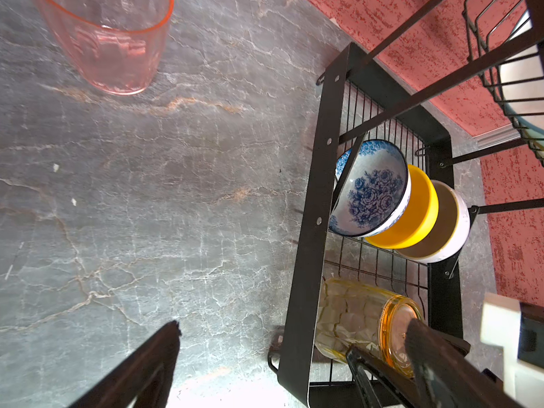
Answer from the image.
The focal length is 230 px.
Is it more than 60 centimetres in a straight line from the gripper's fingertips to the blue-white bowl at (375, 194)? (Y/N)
N
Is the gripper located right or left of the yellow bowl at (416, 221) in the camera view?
Left
